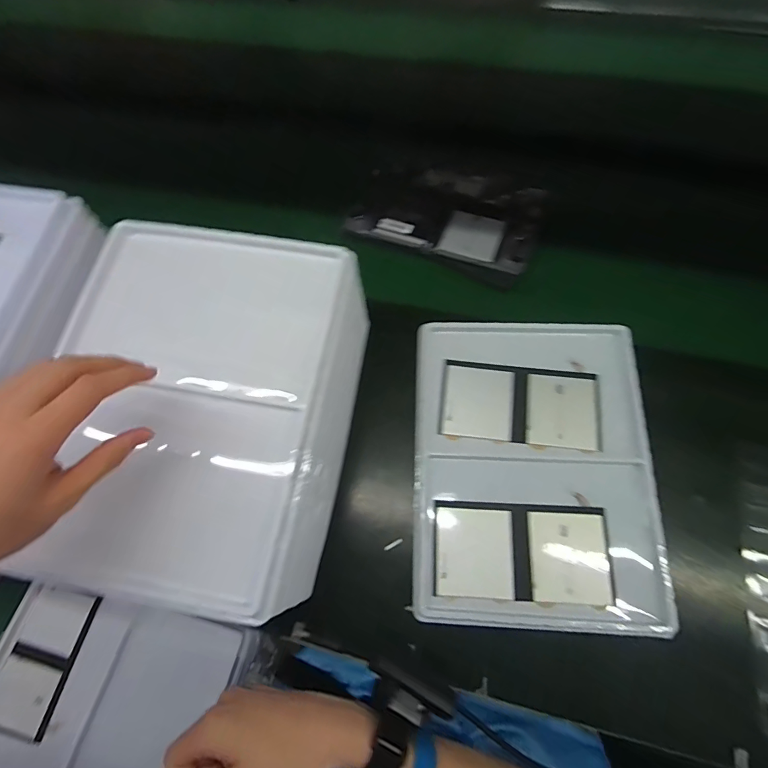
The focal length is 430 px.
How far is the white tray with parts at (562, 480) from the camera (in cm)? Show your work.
Opposite edges: (545, 324), (545, 630)
Real size ≈ 33.1 cm
Apparent size = 630 - 324 = 306 px
Depth = focal length · real size / apparent size = 430 · 33.1 / 306 = 46.5 cm
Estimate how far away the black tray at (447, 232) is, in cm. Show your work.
Opposite edges: (371, 186), (536, 244)
Real size ≈ 24.2 cm
Apparent size = √((536 - 371)² + (244 - 186)²) = 175 px
Depth = focal length · real size / apparent size = 430 · 24.2 / 175 = 59.5 cm
